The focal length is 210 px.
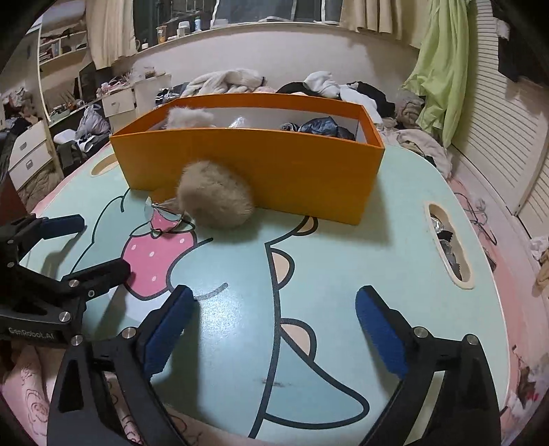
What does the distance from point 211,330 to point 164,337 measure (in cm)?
2.7

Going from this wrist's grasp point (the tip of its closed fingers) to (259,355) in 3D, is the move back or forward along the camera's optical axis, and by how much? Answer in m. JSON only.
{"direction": "back", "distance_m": 0.048}

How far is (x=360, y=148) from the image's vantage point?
0.328 ft

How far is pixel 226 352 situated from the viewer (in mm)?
82

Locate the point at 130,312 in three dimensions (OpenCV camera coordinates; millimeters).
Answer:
(-80, 46, 91)

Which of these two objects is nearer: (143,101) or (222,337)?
(222,337)

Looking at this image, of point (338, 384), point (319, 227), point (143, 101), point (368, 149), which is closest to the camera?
point (338, 384)

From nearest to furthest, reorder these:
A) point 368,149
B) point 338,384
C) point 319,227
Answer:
point 338,384 < point 368,149 < point 319,227

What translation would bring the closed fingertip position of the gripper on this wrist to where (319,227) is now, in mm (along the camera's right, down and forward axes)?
(30, -38, 9)

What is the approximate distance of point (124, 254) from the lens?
4.63 inches

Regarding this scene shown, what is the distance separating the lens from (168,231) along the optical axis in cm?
13.3

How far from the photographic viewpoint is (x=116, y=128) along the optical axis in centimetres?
99.9

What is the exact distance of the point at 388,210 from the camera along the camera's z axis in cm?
15.3

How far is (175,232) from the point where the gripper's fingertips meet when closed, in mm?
76

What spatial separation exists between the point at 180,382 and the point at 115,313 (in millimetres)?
57

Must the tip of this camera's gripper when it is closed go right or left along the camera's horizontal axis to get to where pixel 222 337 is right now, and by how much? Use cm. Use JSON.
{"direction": "left", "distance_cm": 2.4}

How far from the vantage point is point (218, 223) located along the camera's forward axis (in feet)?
0.431

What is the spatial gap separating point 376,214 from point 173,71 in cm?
152.1

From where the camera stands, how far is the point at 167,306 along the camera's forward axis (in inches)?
3.19

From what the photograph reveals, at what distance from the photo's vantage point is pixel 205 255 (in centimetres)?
12.0

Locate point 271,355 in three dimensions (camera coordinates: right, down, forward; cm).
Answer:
(-0.1, 5.6, 8.1)

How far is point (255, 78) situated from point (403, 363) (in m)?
1.297

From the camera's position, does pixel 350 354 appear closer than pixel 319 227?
Yes

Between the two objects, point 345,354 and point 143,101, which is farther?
point 143,101

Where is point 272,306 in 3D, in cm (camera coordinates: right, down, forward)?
(0.0, 3.8, 9.9)

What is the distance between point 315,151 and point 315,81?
0.993 metres

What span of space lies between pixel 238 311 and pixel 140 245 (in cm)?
8.4
